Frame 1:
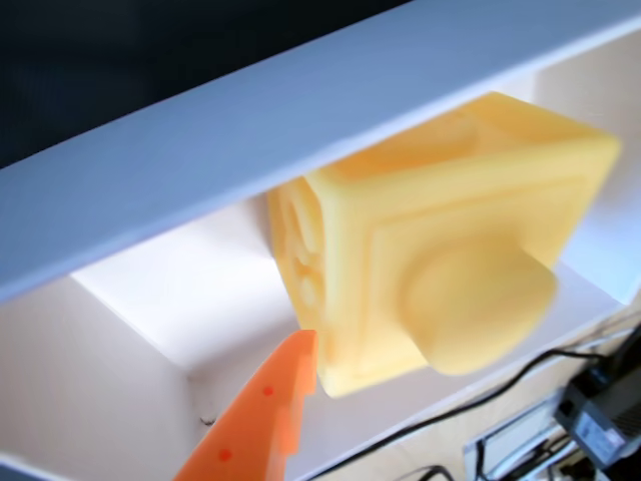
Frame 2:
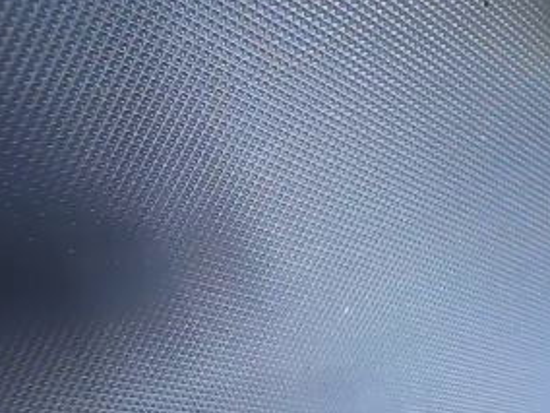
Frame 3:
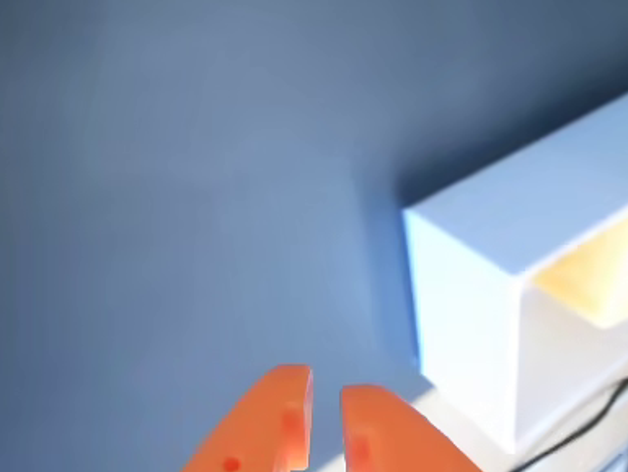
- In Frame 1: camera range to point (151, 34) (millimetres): 133
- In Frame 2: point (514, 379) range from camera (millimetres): 210
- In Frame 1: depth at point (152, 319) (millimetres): 195
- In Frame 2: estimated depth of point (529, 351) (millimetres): 209
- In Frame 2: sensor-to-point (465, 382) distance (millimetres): 202
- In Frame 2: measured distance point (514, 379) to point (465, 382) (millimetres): 21
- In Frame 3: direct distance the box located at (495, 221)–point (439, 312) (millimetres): 58
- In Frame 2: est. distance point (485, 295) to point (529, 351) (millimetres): 33
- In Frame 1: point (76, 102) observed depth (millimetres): 136
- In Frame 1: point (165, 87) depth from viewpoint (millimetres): 143
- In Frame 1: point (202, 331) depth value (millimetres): 211
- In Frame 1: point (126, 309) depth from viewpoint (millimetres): 185
